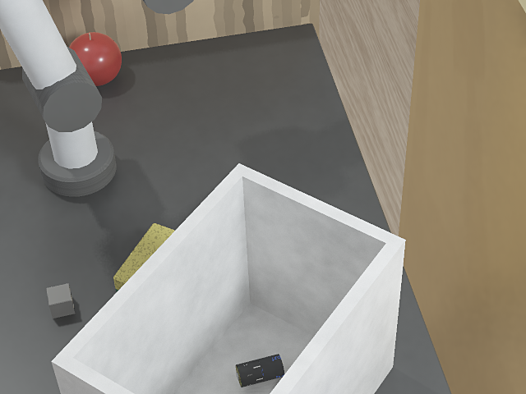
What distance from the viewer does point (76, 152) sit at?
1.417 metres

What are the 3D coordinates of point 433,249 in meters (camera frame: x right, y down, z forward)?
(0.290, 0.090, 1.887)

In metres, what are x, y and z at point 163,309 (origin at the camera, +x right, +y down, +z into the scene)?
(-0.101, 0.114, 1.128)

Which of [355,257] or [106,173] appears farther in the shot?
[106,173]

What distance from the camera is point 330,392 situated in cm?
108.6

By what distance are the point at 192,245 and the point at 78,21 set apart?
0.593 meters

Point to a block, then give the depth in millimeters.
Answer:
(60, 300), 1299 millimeters

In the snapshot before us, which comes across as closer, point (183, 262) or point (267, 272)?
point (183, 262)

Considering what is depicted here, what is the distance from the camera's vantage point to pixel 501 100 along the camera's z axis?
142.9 cm

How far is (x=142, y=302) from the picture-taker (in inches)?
42.62

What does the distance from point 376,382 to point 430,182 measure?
0.676m

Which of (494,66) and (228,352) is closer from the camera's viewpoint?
(228,352)

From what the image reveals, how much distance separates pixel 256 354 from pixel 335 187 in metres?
0.283

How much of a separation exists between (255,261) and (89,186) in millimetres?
298

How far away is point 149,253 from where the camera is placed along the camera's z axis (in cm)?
134.3

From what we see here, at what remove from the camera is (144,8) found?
1.604m

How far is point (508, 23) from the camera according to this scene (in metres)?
1.360

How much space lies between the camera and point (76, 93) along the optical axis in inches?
52.64
